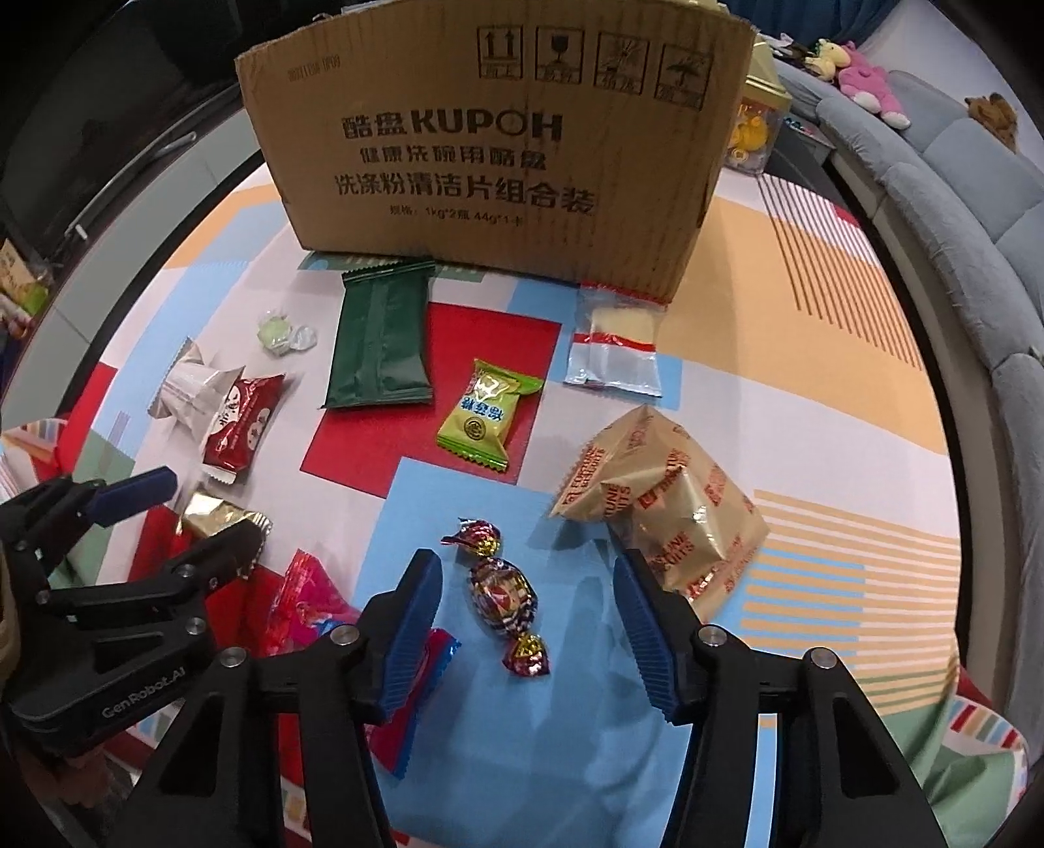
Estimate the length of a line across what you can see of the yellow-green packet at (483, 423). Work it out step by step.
Physical span ≈ 4.2 cm
Edge pixels: (468, 459), (507, 369)
Apparent span = √((507 - 468)² + (459 - 369)²) = 98 px
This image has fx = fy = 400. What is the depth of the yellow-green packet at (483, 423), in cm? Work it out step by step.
Depth = focal length · physical span / apparent span = 400 · 4.2 / 98 = 17.1 cm
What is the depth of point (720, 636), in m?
0.070
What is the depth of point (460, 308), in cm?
19.9
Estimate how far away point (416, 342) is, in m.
0.179
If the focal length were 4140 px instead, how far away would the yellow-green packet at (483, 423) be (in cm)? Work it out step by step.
Depth = focal length · physical span / apparent span = 4140 · 4.2 / 98 = 177.4 cm
